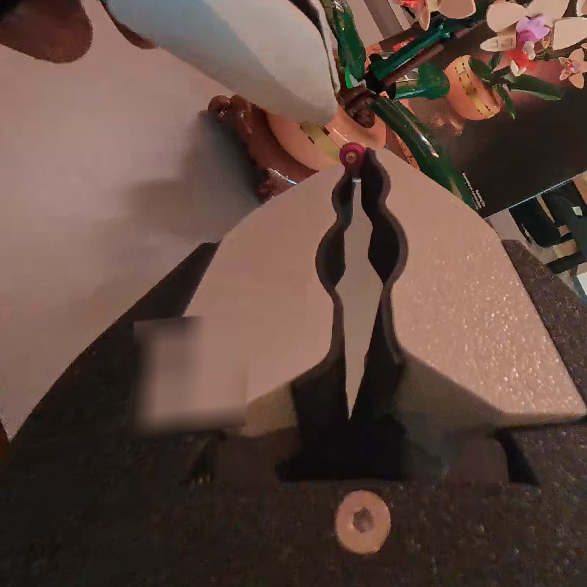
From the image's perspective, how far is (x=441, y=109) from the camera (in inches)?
14.71

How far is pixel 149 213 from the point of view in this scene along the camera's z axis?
22.2cm

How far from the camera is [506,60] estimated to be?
36.0 centimetres

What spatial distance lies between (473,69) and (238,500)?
1.362 ft

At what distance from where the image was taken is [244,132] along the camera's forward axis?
0.855 feet

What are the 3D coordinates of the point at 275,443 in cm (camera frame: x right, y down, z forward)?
(-0.2, 2.1, 7.6)

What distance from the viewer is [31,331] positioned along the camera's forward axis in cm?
17.5

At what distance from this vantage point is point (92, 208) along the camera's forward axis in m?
0.202

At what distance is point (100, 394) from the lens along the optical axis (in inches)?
2.94

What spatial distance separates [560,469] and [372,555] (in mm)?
26

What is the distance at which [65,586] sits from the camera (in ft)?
0.180

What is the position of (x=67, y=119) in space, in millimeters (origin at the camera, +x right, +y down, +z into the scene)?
(-96, -78, 207)

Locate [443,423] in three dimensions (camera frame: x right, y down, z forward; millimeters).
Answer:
(22, 18, 70)

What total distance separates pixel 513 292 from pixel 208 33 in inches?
2.75

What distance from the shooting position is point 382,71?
0.235 m
